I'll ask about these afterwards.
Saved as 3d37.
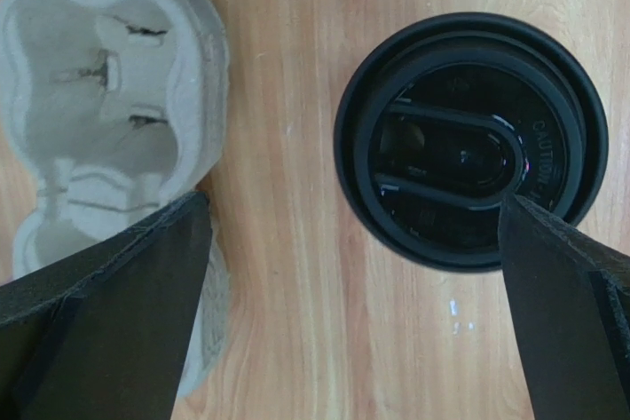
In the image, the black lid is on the right.
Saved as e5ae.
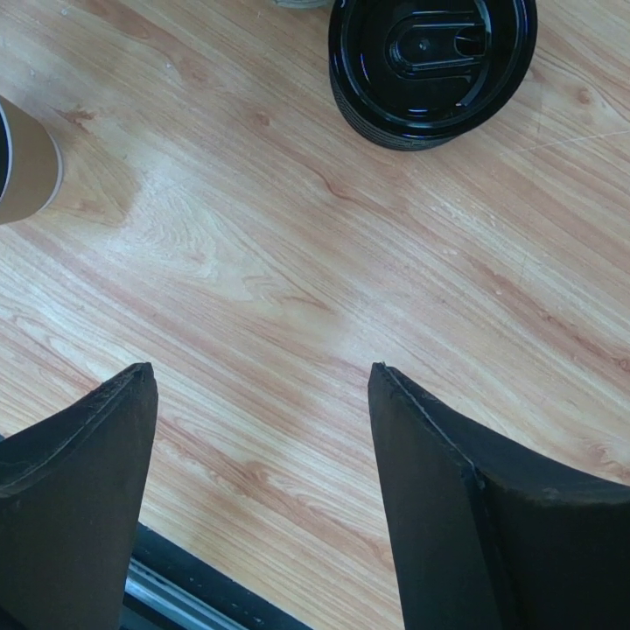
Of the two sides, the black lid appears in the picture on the right.
